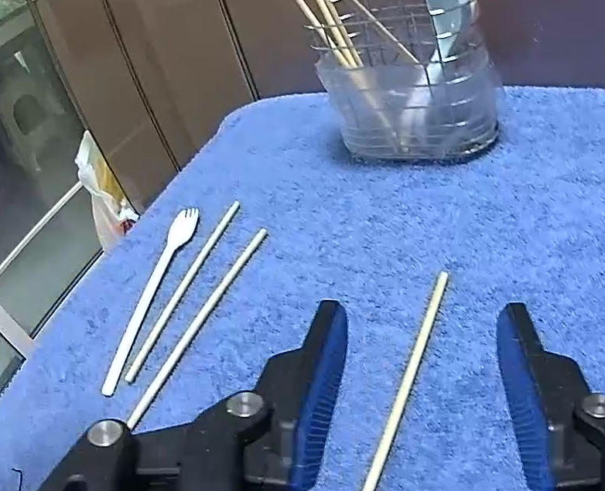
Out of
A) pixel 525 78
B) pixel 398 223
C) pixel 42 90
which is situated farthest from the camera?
pixel 42 90

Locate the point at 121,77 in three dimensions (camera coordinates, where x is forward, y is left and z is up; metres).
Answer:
(0.770, 0.334, 0.280)

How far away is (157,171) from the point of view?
918 mm

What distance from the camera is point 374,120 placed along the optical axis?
381 mm

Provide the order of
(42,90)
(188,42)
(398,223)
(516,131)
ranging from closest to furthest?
(398,223)
(516,131)
(188,42)
(42,90)

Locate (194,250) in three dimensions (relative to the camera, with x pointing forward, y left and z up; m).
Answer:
(0.414, 0.096, -0.005)

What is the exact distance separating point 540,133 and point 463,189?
9.6cm

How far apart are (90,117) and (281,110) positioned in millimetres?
578

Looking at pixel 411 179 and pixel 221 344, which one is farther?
pixel 411 179

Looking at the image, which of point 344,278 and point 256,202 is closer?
point 344,278

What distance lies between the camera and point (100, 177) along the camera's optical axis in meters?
1.06

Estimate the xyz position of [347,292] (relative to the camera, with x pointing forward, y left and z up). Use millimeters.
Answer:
(318, -30, -32)

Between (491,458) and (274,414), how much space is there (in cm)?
17.1

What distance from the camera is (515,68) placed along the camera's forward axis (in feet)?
1.38

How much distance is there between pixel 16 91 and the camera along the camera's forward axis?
3.441 feet

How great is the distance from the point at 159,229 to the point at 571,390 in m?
0.43

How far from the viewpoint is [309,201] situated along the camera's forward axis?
40.8 centimetres

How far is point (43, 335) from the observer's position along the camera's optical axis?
0.40m

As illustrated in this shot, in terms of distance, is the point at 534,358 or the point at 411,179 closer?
the point at 534,358

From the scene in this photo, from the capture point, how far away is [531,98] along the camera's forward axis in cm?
40.5

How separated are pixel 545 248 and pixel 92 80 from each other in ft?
2.80

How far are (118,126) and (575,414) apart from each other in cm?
95.0

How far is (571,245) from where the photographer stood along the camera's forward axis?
0.27 metres
